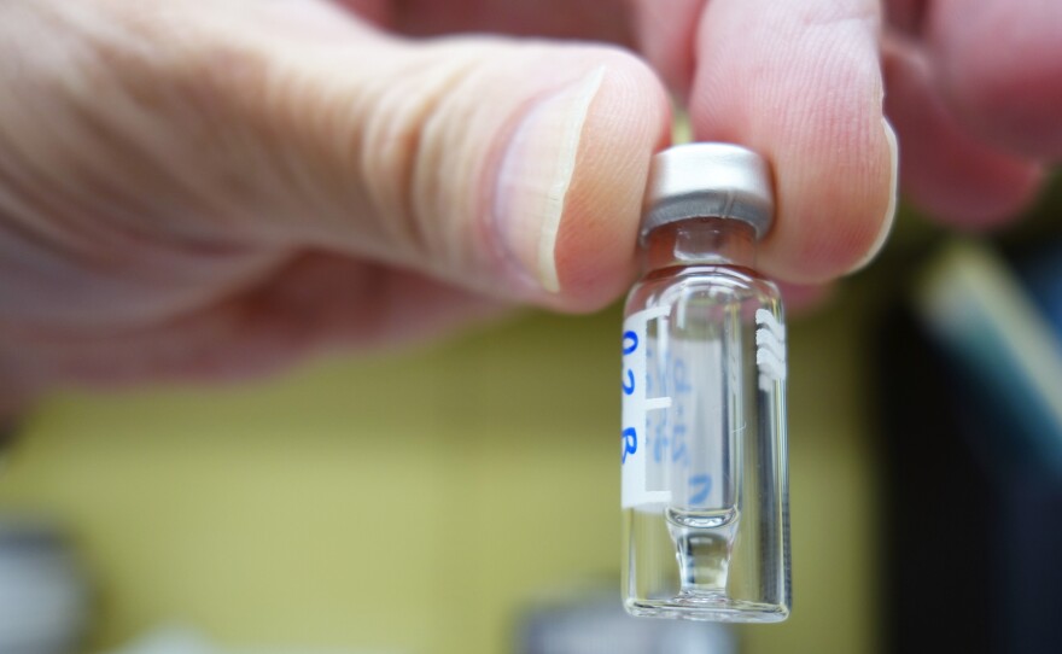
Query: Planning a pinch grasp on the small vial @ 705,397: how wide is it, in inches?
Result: Maybe 0.4in.
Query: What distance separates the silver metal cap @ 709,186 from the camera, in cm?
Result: Roughly 10.0cm.
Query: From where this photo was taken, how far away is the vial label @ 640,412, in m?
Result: The camera is 0.103m from the vial label @ 640,412.
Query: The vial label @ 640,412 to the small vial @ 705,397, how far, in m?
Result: Around 0.007m.
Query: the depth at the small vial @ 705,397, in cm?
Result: Around 10.8cm.
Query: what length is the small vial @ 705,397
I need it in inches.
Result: Looks like 1.3in.
